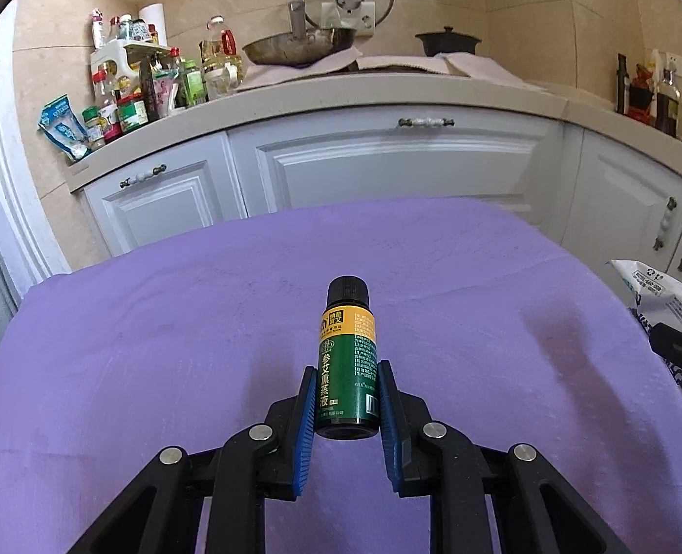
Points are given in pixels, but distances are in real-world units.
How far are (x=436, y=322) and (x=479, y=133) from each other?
556mm

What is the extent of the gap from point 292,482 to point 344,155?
590mm

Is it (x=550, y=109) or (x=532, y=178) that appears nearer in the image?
(x=550, y=109)

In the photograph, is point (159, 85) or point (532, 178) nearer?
point (159, 85)

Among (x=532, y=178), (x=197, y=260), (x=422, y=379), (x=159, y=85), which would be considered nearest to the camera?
(x=422, y=379)

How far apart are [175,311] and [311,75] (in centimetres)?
52.8

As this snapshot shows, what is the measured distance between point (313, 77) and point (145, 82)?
0.392m

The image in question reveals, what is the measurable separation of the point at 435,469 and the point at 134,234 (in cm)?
74.3

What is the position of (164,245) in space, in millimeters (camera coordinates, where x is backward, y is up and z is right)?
(-339, 45, -228)

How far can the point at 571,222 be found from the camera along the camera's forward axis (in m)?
0.619

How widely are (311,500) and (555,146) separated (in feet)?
2.800

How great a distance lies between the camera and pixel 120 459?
12.4cm

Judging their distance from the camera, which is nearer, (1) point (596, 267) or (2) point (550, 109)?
(2) point (550, 109)

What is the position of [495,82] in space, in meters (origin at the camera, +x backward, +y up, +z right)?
(-0.473, 0.419, 0.320)

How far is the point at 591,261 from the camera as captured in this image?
1.845ft

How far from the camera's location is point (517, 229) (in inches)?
11.65

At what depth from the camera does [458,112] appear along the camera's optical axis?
0.526m

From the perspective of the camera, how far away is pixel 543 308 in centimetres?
19.3

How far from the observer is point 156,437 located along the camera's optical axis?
0.458 feet

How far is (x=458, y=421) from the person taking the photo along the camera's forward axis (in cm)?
13.7

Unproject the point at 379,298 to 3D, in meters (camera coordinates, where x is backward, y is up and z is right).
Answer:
(-0.225, -0.016, 0.029)

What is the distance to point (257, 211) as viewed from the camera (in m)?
0.622

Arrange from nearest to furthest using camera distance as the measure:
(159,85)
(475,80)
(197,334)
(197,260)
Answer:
1. (197,334)
2. (197,260)
3. (475,80)
4. (159,85)
